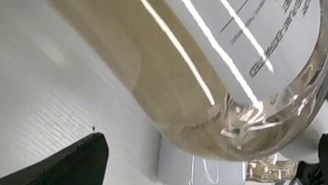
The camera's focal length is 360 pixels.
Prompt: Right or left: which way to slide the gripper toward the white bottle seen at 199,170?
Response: Left for the white bottle seen at 199,170.

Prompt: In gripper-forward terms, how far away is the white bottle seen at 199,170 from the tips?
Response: That'd be 6.5 centimetres.

